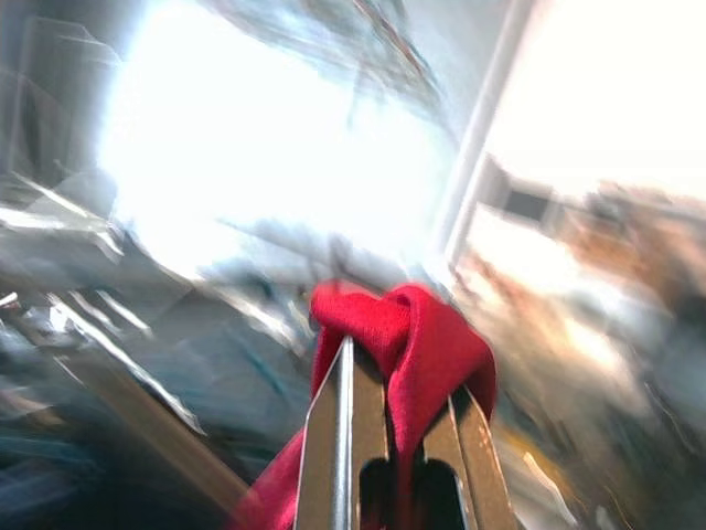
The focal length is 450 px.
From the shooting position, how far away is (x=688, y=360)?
2.653 ft

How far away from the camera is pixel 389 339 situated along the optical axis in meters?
0.08

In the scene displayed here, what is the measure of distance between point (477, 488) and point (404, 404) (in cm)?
1.6

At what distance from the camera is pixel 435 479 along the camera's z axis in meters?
0.07

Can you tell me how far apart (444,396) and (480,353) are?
0.063 ft

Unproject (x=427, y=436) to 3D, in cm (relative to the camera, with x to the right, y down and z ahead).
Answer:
(1.1, 2.6, 6.8)

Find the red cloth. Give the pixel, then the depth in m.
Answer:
(425, 332), 0.080 m

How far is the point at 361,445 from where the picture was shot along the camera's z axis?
6.7 cm

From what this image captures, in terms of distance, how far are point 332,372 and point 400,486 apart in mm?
22

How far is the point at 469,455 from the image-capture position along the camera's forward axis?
69 mm

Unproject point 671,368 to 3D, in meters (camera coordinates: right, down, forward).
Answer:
(0.574, 0.189, 0.804)

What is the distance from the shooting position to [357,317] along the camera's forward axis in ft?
0.28

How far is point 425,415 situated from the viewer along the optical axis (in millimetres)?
70

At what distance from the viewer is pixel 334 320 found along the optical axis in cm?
9.1
